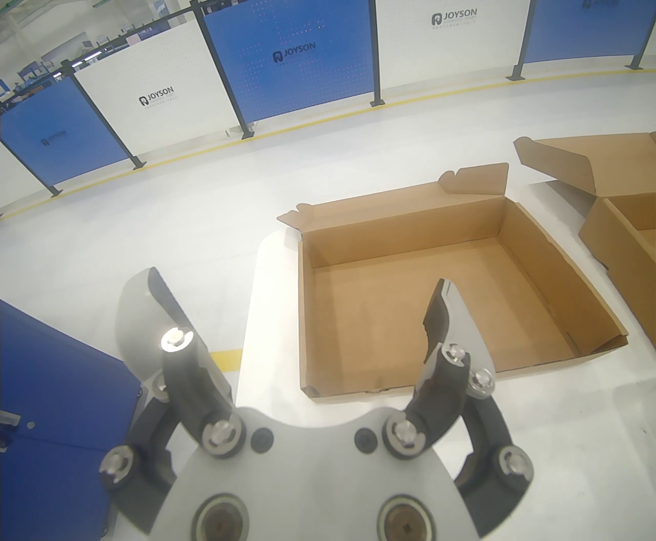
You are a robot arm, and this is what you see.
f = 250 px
quick check: pixel [211, 254] or pixel [232, 36] closer to cam?

Pixel [211, 254]

quick check: pixel [180, 32] or pixel [108, 383] closer to cam?

Pixel [108, 383]

I want to know how far pixel [180, 32] is from pixel [108, 383]. (Unit: meters)

3.07 metres

For this image, determine the depth of pixel [371, 15]. (Unit: meters)

2.15 metres

How far apart, point to point, are pixel [371, 15] and pixel [211, 254], in meters?

2.64 metres

From where this photo was taken, how far away is pixel [459, 98], in meters?

2.47 metres

what is distance of pixel [431, 16] to the camera
(Unit: meters)

2.15 metres

